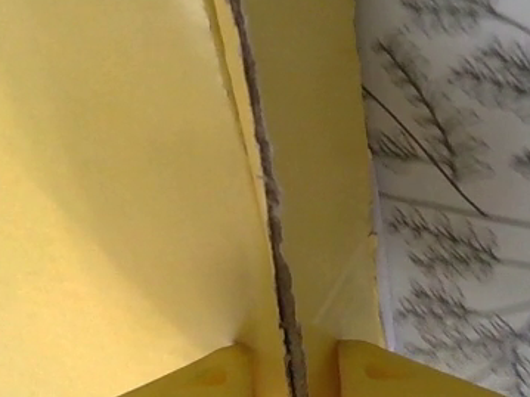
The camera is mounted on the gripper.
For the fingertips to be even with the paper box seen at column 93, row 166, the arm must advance 1.7cm.
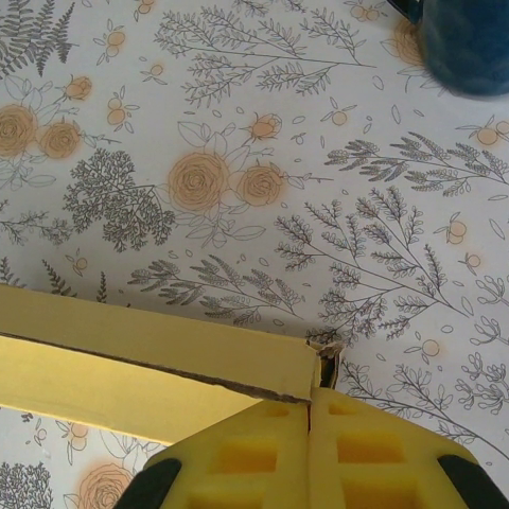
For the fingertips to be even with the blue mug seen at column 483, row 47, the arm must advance 15.8cm.
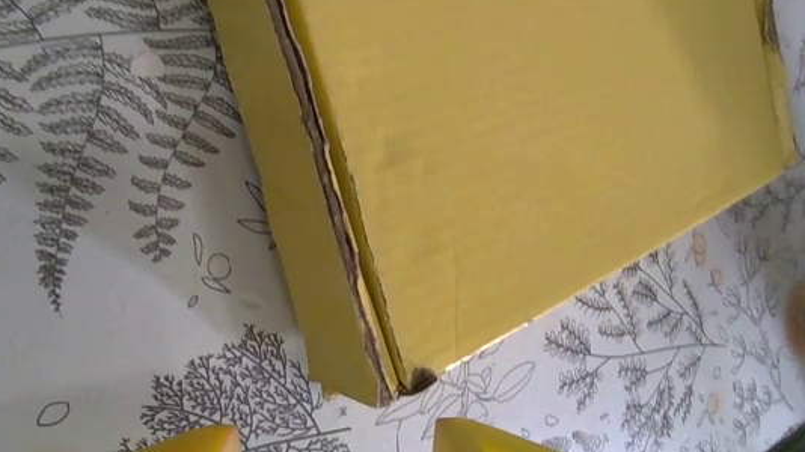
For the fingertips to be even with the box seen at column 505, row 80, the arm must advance 7.1cm.
